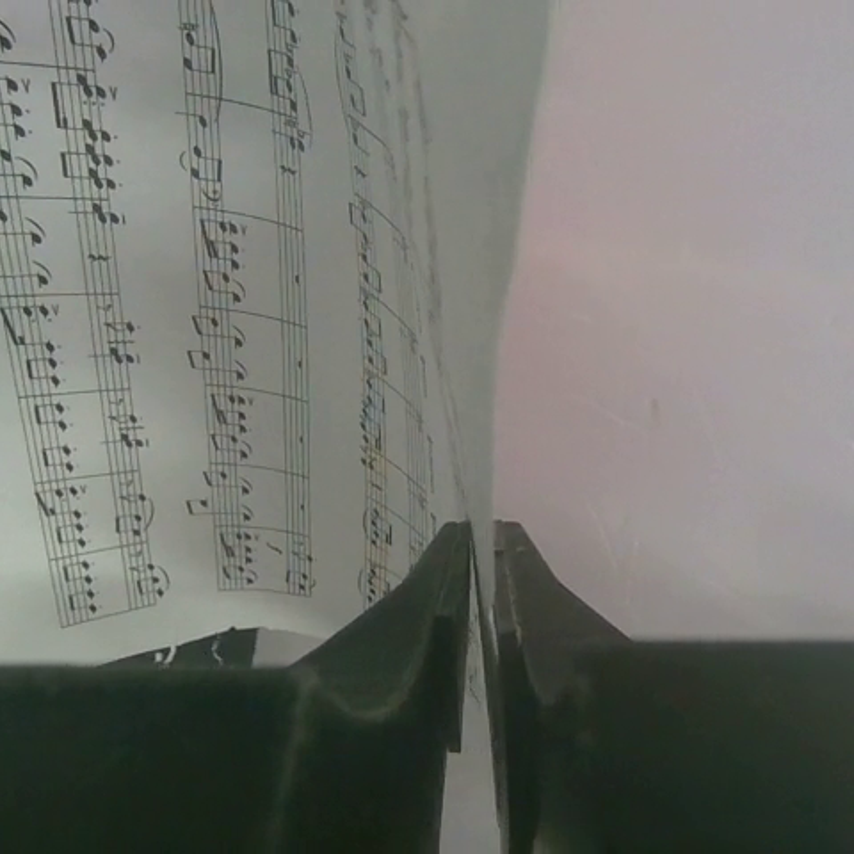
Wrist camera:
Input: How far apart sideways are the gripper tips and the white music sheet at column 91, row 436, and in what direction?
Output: 9.8 cm left
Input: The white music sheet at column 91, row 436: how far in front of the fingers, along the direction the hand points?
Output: 4.5 cm
